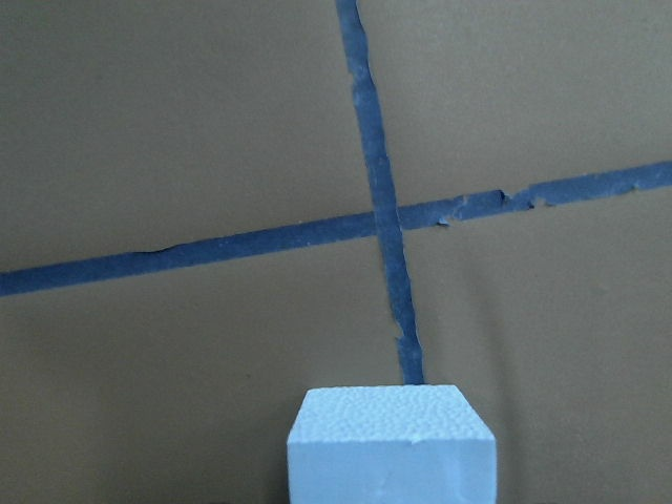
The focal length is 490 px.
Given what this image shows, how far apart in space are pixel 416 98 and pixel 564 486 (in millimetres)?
167

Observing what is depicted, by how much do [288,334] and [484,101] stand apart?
0.123m

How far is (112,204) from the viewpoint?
0.200 metres

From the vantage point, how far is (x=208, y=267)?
19.8cm

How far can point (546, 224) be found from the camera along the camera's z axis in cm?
19.5

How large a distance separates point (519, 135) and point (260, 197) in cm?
10.7

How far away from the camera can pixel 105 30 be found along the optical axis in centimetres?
20.1

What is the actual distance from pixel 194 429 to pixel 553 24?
0.720ft

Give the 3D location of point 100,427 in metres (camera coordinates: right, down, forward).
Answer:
(-0.097, 0.073, 0.199)

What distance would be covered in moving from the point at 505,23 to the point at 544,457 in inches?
6.89

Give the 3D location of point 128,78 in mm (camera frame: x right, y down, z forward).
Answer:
(-86, -71, 200)

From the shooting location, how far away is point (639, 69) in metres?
0.194

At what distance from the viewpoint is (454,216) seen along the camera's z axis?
0.196 metres

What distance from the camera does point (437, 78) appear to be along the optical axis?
19.7 centimetres

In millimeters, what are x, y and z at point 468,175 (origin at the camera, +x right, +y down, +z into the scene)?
(53, -30, 196)

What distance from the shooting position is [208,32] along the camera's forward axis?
199mm

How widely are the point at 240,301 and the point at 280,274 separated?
0.065ft

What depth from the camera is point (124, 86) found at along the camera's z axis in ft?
0.657
